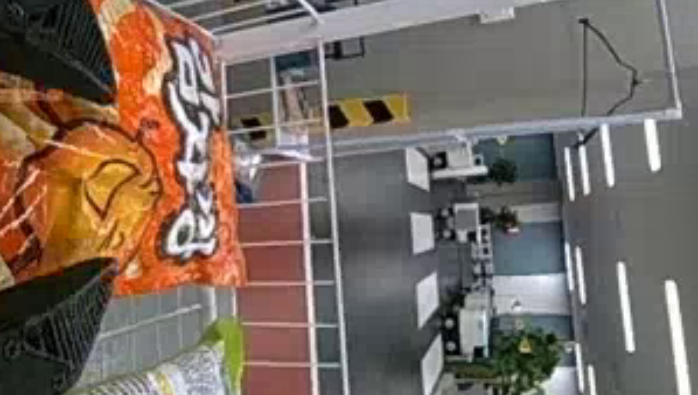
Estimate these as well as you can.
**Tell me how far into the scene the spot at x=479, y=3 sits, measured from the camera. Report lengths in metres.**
Approximately 0.31 m

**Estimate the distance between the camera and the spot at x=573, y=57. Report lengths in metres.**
Approximately 1.80 m

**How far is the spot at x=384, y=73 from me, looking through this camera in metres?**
Approximately 2.00 m

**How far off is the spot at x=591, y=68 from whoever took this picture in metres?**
Approximately 1.79 m

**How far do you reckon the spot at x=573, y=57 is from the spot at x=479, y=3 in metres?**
Approximately 1.69 m

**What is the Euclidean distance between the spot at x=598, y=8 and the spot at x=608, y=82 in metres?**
Approximately 0.26 m

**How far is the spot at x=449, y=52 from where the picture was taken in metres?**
Approximately 1.93 m

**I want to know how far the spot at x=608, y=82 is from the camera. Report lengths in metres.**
Approximately 1.77 m

